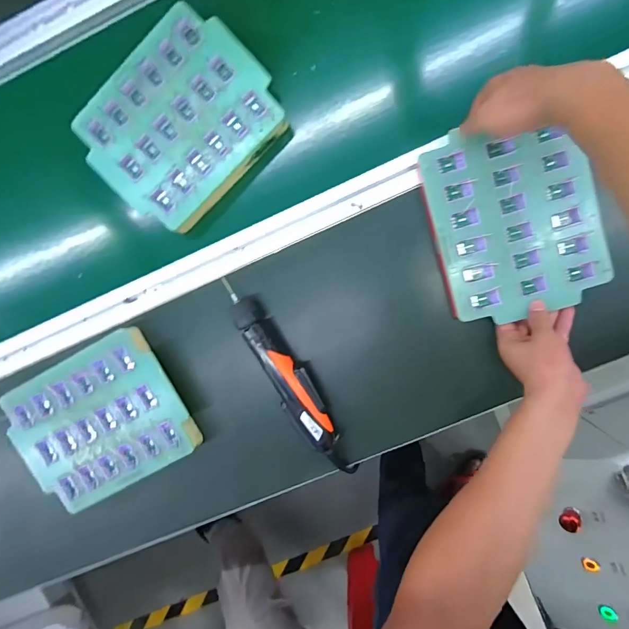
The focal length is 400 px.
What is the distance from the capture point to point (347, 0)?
1208 mm

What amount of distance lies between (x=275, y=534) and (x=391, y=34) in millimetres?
1670

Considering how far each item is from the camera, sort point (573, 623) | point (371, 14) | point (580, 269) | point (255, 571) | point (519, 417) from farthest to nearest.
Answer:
1. point (371, 14)
2. point (255, 571)
3. point (573, 623)
4. point (580, 269)
5. point (519, 417)

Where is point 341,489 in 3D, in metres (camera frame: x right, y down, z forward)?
(0.099, 0.574, 1.292)

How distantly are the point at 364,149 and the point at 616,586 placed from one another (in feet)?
5.011

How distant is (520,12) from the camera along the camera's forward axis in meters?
1.019

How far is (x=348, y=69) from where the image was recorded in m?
1.371

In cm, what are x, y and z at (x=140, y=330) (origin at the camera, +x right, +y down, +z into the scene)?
(-21.9, 2.2, 55.4)

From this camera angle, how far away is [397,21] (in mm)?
1234

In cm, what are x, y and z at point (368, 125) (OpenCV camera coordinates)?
(21.8, -71.5, 152.6)

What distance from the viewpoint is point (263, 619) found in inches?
30.23

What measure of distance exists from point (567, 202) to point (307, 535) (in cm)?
129.6

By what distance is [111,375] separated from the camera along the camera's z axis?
0.551 m

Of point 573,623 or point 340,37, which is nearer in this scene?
point 573,623

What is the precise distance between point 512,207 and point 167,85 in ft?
1.430

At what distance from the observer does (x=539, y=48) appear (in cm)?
104.1

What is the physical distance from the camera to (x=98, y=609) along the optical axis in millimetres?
1399

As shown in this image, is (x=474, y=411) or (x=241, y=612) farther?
(x=241, y=612)

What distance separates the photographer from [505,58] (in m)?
1.128

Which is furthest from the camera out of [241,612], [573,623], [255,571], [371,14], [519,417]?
[371,14]

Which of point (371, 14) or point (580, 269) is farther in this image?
point (371, 14)

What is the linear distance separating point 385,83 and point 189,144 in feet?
3.749

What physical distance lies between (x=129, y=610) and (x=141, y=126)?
5.333 ft
